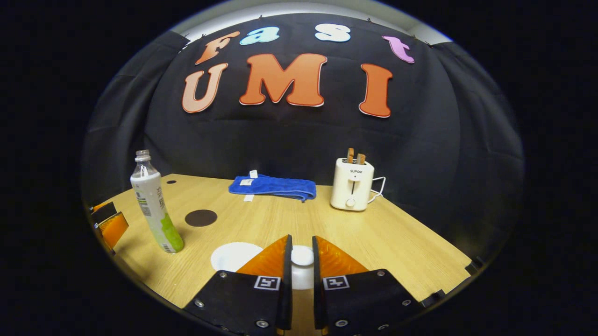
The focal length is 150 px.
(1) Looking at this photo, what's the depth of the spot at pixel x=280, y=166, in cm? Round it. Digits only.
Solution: 72
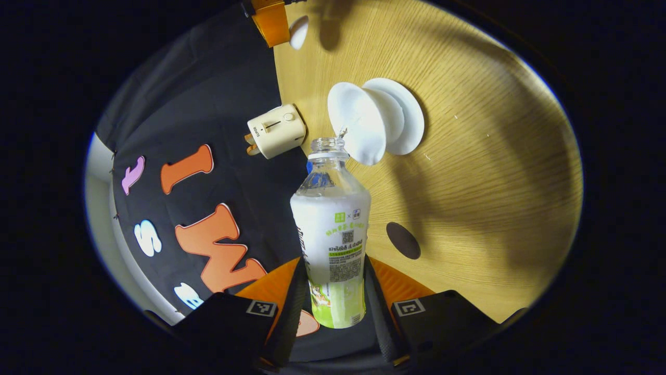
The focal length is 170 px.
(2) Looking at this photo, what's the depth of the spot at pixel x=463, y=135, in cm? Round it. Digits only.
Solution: 11
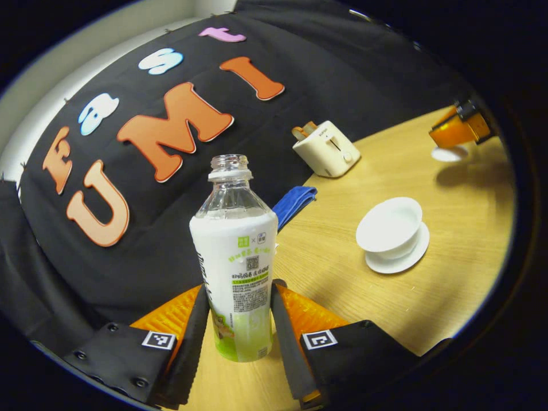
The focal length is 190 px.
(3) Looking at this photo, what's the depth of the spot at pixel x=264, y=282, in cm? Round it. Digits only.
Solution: 11
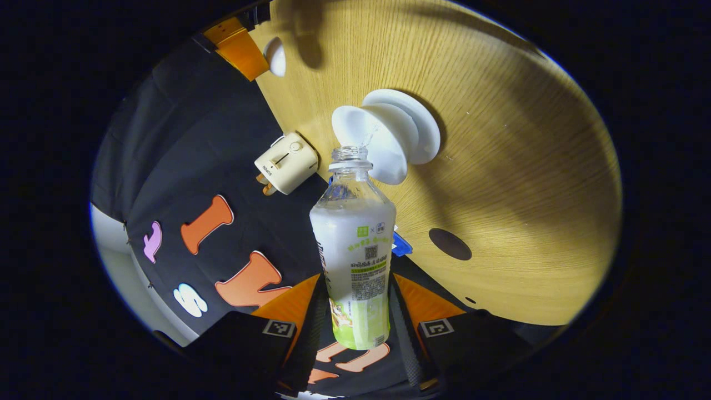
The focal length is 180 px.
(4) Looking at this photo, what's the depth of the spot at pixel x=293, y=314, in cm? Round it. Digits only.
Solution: 8
